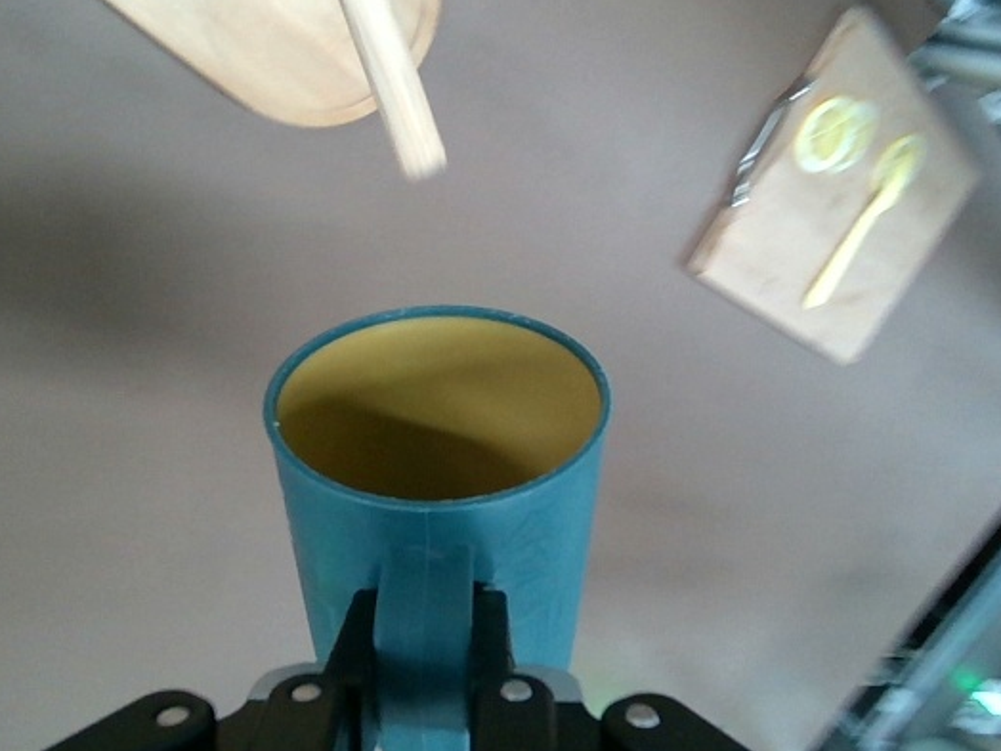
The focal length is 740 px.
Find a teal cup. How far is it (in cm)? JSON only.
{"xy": [436, 430], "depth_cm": 20.5}
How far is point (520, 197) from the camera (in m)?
0.505
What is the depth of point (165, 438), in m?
0.459
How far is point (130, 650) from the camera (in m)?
0.526
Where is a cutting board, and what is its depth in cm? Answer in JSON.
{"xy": [763, 253], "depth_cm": 64.0}
